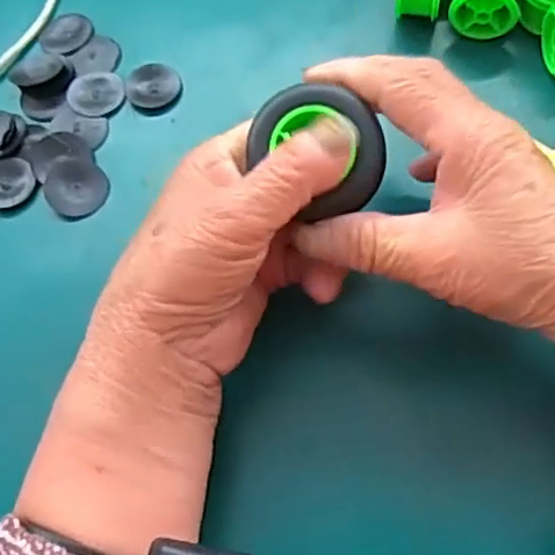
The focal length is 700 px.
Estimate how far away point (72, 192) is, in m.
0.330
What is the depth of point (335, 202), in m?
0.245
